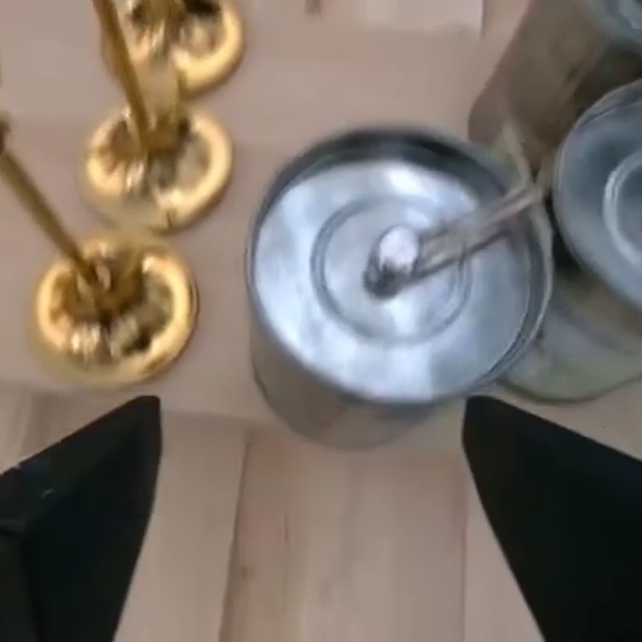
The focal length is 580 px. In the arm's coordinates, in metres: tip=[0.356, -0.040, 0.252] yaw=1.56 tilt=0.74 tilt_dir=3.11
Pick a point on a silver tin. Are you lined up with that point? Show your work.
Silver tin: pixel (364, 357)
Where the gripper would land, going straight down: (279, 520)
Gap right in the image: about 0.015 m
Gap up in the image: about 0.022 m
Image right, in the arm's axes = (cos(yaw), sin(yaw)) = (cos(1.56), sin(1.56)) = (0.011, 1.000)
Image up, in the arm's axes = (-sin(yaw), cos(yaw)) = (-1.000, 0.011)
Move = gap right * image right + gap up * image up = 0.015 * (0.011, 1.000) + 0.022 * (-1.000, 0.011) = (-0.022, 0.015) m
New position = tip + move = (0.356, -0.040) + (-0.022, 0.015) = (0.334, -0.025) m
Distance to move = sqrt((-0.022)^2 + 0.015^2) = 0.027 m
Lined up (within 0.02 m)? 0.027 >= 0.02, so no
